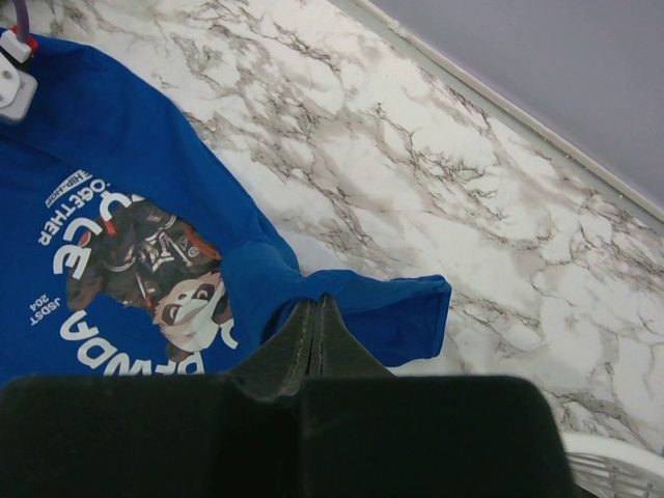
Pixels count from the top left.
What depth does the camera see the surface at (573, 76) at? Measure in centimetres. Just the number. 43.9
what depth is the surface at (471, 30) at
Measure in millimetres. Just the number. 470
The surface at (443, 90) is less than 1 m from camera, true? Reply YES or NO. YES
